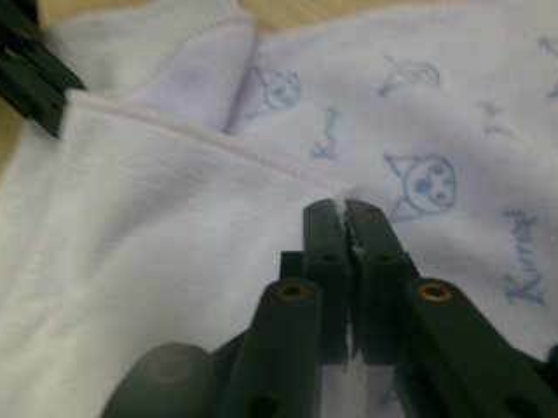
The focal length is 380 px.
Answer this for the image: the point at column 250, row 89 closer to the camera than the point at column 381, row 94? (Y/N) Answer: N
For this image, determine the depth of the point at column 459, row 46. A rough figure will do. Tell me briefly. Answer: Estimated at 16 cm.
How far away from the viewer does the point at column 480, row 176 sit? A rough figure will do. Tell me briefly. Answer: Somewhere near 11 cm.
